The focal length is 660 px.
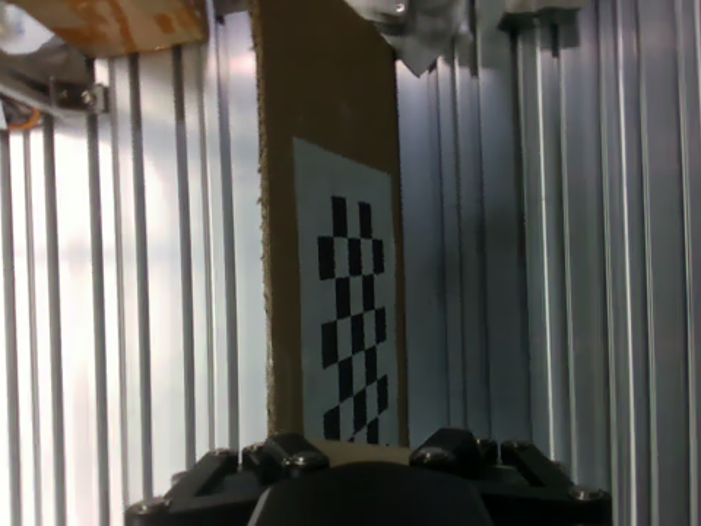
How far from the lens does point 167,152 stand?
2.053 ft

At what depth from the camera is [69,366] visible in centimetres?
62.6

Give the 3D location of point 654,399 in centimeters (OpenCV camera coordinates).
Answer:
(29.5, 13.2, 63.1)

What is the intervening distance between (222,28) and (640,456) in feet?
1.872

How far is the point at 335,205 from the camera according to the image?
0.469m

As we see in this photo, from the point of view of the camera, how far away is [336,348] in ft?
1.503

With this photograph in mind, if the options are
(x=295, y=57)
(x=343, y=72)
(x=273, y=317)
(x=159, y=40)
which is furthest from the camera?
(x=159, y=40)

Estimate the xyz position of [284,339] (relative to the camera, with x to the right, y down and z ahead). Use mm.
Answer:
(-38, 44, 381)

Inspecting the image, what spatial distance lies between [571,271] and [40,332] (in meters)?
0.502

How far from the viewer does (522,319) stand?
63.0 cm

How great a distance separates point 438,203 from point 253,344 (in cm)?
22.1

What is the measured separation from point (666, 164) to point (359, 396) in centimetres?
38.1

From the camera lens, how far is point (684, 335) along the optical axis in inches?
24.81

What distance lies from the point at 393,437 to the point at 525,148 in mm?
298

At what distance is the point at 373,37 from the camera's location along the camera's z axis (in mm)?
581

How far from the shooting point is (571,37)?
628mm

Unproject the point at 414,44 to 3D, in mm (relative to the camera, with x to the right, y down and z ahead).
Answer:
(60, -207, 623)

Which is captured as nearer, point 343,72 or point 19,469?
point 343,72

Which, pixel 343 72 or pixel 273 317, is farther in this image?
pixel 343 72

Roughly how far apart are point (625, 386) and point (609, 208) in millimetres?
173

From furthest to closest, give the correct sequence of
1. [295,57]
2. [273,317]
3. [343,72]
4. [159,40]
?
[159,40]
[343,72]
[295,57]
[273,317]

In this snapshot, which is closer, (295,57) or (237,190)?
(295,57)

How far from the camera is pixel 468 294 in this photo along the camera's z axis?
0.629 m
